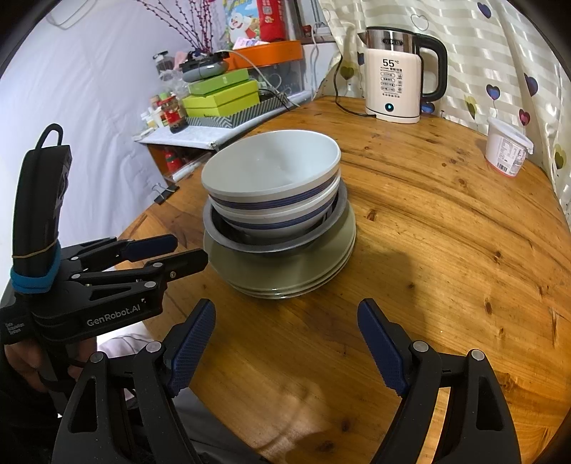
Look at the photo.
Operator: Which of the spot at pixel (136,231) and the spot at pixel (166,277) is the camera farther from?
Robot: The spot at pixel (136,231), I'd say.
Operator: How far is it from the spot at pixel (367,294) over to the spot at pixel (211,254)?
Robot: They're about 5.7 inches apart.
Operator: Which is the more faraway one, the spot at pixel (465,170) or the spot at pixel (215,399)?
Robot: The spot at pixel (465,170) lies farther out.
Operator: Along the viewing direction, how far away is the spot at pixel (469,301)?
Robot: It's 5.9 inches away.
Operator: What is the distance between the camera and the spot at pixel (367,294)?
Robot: Maybe 7.2 inches.
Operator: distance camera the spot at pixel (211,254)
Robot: 7.7 inches or so.
